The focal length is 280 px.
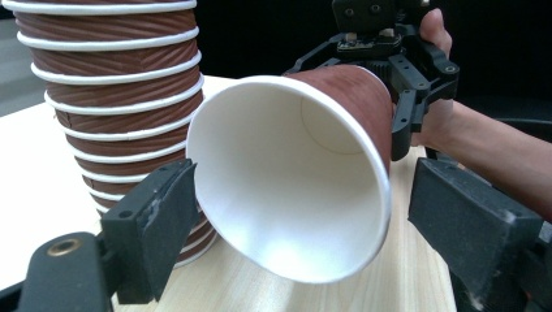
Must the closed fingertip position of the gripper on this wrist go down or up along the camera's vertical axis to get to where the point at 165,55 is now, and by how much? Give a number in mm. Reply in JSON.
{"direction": "up", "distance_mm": 60}

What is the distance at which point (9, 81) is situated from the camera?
47.56 inches

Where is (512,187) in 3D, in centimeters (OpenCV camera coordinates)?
(22.5, 3.0, 26.8)

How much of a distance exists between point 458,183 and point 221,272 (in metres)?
0.18

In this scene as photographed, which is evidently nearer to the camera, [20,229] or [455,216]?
[455,216]

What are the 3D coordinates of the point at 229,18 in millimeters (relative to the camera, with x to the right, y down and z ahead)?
(-118, -349, 713)

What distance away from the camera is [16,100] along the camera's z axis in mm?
1249

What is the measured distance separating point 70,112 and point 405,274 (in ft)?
0.79

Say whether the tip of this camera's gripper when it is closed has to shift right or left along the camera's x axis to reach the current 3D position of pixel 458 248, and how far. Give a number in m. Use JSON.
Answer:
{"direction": "right", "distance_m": 0.034}

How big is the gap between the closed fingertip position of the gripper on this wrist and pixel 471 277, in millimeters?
64

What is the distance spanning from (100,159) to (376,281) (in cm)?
19.9

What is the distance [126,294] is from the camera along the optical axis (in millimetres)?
67

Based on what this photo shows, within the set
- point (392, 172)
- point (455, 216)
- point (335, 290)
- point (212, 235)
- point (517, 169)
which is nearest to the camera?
point (455, 216)

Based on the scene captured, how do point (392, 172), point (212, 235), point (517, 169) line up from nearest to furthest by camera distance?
1. point (212, 235)
2. point (517, 169)
3. point (392, 172)

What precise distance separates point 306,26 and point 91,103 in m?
0.65

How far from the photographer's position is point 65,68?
131mm

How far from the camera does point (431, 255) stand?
0.23 m

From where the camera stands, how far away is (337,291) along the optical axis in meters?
0.20

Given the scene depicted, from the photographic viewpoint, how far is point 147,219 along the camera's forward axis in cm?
6.5

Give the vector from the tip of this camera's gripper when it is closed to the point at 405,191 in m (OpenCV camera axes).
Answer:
(0.127, 0.030, 0.184)

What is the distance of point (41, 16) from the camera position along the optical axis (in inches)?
4.75

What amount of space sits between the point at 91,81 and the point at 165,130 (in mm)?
42

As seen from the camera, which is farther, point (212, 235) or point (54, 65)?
point (212, 235)

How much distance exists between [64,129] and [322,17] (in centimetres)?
64.9

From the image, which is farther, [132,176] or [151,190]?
[132,176]

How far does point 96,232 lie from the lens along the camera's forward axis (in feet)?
0.78

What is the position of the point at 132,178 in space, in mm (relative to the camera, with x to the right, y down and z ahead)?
(-83, 13, 162)
